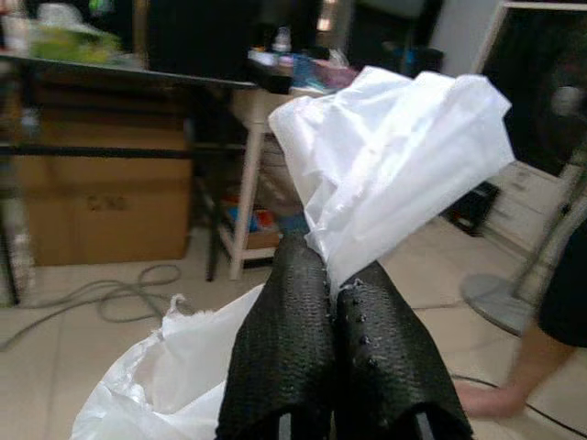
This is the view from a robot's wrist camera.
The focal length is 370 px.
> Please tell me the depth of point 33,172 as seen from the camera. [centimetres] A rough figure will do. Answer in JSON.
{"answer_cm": 106}
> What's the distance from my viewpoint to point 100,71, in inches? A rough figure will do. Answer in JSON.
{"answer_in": 36}
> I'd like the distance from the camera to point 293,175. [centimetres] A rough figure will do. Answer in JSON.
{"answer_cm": 11}
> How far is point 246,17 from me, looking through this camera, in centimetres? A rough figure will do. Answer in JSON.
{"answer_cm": 96}
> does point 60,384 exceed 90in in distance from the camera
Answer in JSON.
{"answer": false}
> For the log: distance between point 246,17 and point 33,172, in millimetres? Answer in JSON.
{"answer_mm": 744}
